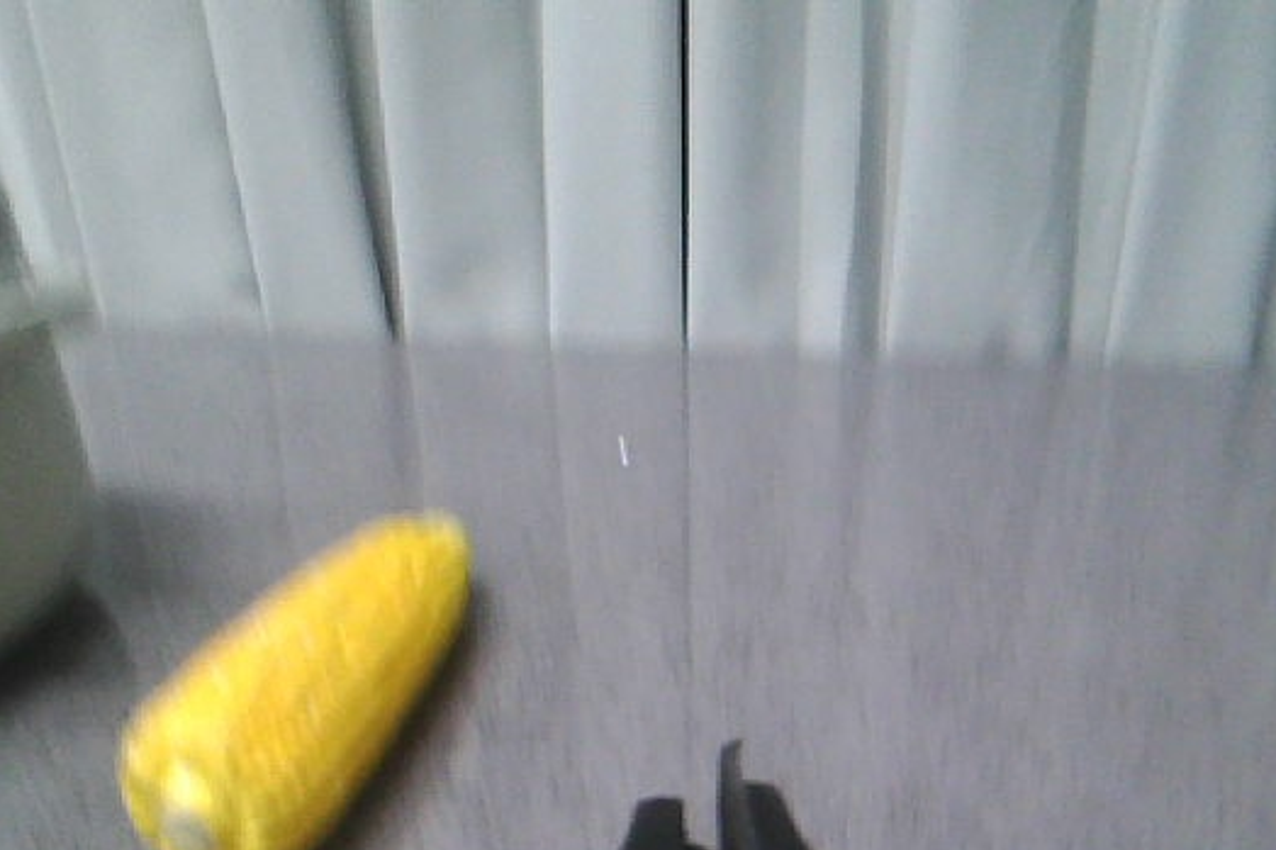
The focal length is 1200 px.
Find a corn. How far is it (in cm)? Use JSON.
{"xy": [249, 753], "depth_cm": 29.2}
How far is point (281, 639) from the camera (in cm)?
32.8
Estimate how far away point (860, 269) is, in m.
0.769
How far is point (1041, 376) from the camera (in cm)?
73.5
